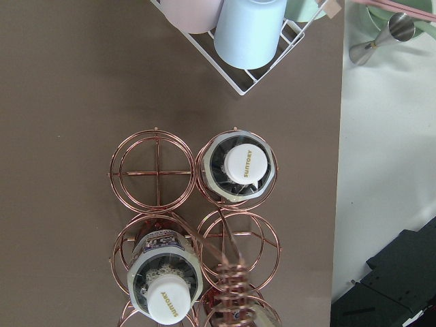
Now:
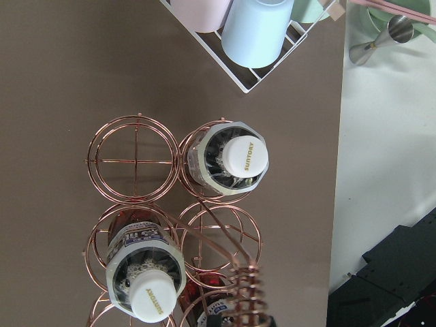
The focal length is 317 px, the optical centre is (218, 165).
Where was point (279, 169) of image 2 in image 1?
[278, 173]
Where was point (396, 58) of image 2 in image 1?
[398, 58]
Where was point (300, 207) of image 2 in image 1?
[300, 213]
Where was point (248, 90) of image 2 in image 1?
[244, 92]
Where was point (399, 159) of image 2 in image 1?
[403, 161]
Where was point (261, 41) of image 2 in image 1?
[254, 40]
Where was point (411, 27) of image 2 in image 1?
[412, 25]
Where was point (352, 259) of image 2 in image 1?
[356, 265]
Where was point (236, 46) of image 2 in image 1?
[229, 47]
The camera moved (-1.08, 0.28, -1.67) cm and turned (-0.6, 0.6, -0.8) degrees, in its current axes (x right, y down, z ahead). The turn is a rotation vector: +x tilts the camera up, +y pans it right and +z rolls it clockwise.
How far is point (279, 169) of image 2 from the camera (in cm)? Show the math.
Same point in image 1: (278, 173)
Lens distortion: small
Corrected for the turn = (278, 173) rotated by (0.6, -0.6, 0.8) degrees = (274, 170)
Parallax in x = 274 - 279 = -5 px, too small to triangulate
Depth by eye ~ 47.9 cm
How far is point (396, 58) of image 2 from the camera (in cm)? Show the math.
Same point in image 1: (398, 58)
Lens distortion: small
Corrected for the turn = (398, 58) rotated by (0.6, -0.6, 0.8) degrees = (396, 57)
Parallax in y = 57 - 58 = -1 px, too small to triangulate
Depth by eye ~ 63.4 cm
